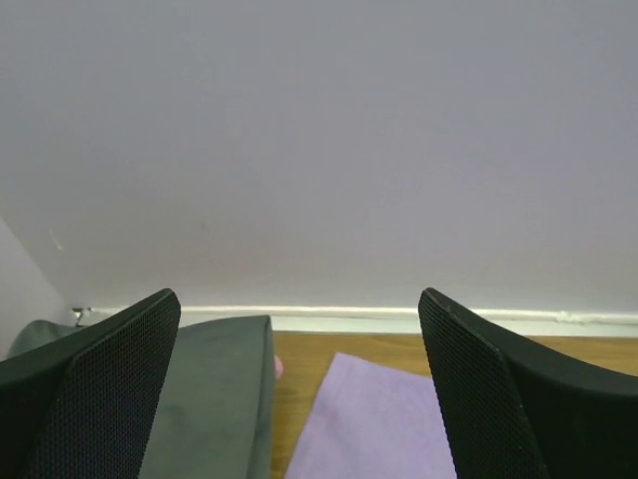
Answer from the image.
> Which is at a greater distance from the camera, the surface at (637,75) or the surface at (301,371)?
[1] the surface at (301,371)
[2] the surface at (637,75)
[1] the surface at (301,371)
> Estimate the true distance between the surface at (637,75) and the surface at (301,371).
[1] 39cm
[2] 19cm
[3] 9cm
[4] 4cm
[1] 39cm
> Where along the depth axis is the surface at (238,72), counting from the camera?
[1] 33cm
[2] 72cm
[1] 33cm
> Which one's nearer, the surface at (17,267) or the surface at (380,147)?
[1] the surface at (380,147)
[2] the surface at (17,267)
[1] the surface at (380,147)
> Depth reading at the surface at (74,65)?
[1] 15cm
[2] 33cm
[2] 33cm
